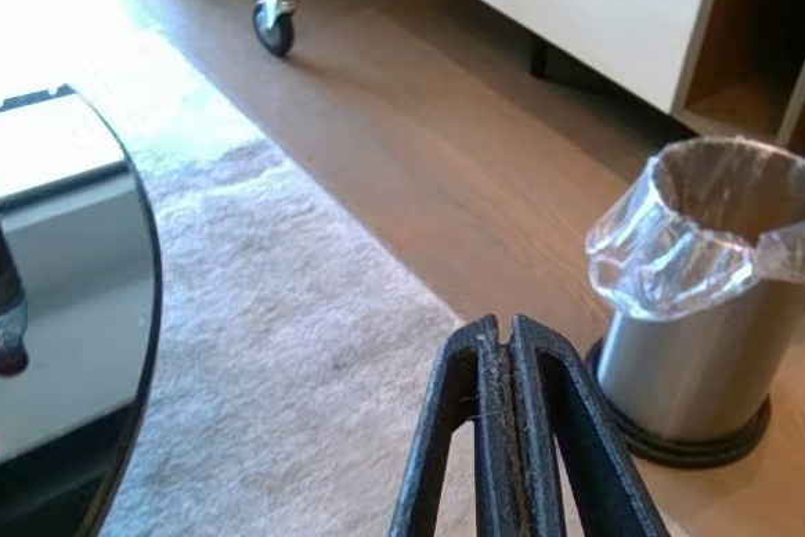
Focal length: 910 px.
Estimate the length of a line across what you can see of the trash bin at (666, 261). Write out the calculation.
True size ≈ 23.1 cm
Edge pixels: (597, 223), (794, 331)
Size in pixels = sqrt((794 - 597)^2 + (331 - 223)^2) = 225 px
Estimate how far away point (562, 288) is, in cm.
125.4
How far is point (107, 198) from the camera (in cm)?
60.6
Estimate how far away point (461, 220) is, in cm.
134.5
